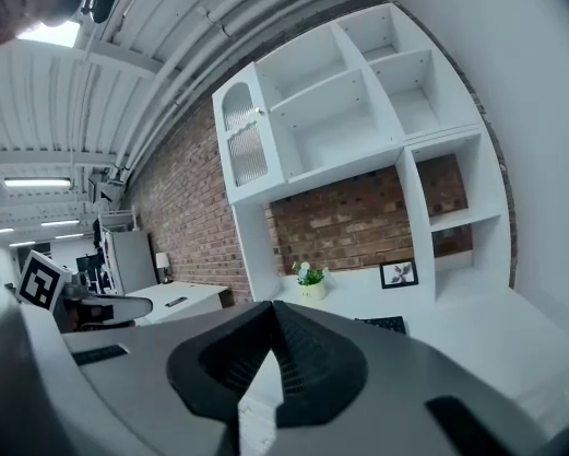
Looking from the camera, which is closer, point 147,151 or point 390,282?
point 390,282

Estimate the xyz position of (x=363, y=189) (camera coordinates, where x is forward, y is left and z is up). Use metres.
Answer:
(0.740, -0.378, 0.180)

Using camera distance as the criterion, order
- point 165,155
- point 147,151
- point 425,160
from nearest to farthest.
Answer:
1. point 425,160
2. point 165,155
3. point 147,151

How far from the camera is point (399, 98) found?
532mm

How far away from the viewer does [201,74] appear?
0.97 m

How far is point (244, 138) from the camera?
64.8cm

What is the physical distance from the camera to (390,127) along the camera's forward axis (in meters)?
0.43

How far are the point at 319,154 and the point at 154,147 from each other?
2.32 meters

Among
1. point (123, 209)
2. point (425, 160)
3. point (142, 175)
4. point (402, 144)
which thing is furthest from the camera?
point (123, 209)

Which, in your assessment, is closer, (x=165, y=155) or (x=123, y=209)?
(x=165, y=155)

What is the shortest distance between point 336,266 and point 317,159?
55.4 cm

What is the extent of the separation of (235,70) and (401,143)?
4.650ft

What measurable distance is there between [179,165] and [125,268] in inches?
59.99

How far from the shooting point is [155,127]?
4.502ft

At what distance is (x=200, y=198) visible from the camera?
131.4 centimetres

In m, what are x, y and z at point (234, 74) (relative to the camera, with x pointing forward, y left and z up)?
(1.007, 0.399, 1.249)

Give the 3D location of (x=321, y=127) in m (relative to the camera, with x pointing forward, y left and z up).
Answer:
(0.718, -0.185, 0.487)

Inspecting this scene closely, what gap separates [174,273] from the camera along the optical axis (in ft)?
5.72

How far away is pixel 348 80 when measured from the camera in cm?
45.9

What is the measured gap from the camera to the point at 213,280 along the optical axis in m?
1.35

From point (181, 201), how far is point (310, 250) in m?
1.36

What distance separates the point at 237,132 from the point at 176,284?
1.66 metres
